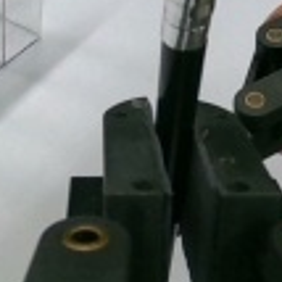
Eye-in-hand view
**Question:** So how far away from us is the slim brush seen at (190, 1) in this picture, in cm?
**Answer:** Depth: 7.8 cm.

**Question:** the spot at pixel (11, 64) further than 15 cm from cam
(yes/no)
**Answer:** yes

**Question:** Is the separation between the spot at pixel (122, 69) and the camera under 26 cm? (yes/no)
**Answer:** no

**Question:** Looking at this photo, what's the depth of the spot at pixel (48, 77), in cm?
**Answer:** 34.1 cm or so.

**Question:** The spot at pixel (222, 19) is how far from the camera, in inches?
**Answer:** Around 16.1 in.

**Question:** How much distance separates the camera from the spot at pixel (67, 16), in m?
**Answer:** 0.388 m.

